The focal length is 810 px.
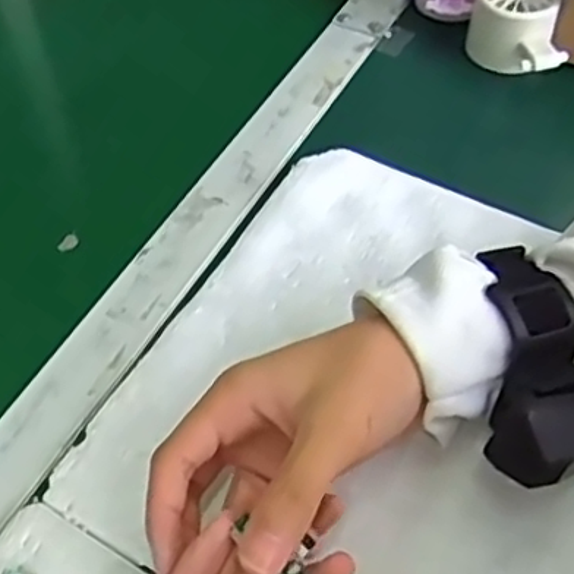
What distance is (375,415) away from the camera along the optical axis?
0.323 m

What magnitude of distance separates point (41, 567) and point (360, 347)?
0.171 m

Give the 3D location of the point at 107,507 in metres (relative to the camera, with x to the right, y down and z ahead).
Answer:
(-0.083, 0.102, 0.374)

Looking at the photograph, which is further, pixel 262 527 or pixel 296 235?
pixel 296 235

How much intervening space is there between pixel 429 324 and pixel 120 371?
0.174m

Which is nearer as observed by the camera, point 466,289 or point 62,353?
point 466,289

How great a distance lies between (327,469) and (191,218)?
8.82 inches

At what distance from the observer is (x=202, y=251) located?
476 mm

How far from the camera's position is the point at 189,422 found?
0.331 metres

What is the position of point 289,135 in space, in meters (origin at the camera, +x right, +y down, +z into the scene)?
(0.001, -0.099, 0.532)

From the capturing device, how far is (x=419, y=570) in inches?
14.01

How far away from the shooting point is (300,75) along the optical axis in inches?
22.20

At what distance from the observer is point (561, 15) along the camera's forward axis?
1.774ft

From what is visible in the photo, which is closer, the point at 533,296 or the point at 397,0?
the point at 533,296

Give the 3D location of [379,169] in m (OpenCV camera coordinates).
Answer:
(0.055, -0.071, 0.494)

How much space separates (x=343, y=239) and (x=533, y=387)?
0.153 m

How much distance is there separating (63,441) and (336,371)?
15.6cm

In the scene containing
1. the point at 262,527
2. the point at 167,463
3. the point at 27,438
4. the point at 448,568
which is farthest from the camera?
the point at 27,438

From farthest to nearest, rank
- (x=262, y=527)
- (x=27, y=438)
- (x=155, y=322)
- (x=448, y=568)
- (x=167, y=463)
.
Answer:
1. (x=155, y=322)
2. (x=27, y=438)
3. (x=448, y=568)
4. (x=167, y=463)
5. (x=262, y=527)

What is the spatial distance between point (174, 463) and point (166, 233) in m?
0.193

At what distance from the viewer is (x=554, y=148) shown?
2.006ft

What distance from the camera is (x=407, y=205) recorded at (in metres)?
0.476

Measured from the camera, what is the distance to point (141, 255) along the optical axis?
47.7cm
